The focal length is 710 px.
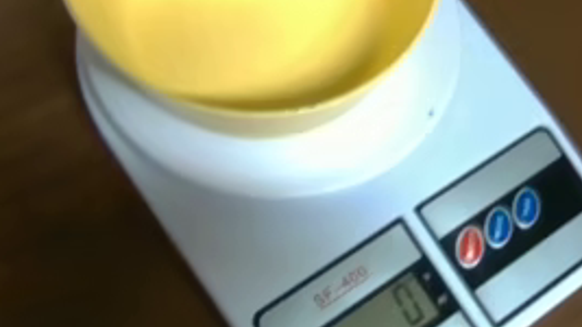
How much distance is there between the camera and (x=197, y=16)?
10.57 inches

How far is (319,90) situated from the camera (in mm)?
261

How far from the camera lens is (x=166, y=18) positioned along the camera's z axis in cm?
26.6

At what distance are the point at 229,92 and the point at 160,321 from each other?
0.09m

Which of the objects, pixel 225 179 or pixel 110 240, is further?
pixel 110 240

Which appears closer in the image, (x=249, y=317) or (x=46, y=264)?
(x=249, y=317)

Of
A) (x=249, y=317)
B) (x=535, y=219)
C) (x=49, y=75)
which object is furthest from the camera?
(x=49, y=75)

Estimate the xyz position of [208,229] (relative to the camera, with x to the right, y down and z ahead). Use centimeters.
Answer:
(-2.9, 2.4, 25.7)

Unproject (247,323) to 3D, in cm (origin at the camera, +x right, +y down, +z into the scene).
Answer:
(-1.5, 5.6, 24.6)

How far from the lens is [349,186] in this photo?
0.26 metres

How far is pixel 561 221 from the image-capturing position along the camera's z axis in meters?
0.27

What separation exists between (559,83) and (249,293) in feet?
0.56

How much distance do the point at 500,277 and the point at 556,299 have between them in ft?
0.08

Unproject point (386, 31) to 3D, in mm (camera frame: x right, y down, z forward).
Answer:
(35, -47, 260)

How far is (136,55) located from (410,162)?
104 millimetres

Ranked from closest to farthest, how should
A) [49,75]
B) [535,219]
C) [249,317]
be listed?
1. [249,317]
2. [535,219]
3. [49,75]

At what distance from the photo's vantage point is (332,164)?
25.6 centimetres

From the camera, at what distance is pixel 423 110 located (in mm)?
265

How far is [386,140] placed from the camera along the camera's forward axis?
0.26m

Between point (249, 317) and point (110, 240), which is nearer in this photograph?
point (249, 317)

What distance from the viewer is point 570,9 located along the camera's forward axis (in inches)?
12.96

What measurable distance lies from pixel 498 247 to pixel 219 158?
0.357ft

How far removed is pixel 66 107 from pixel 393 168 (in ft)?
0.44
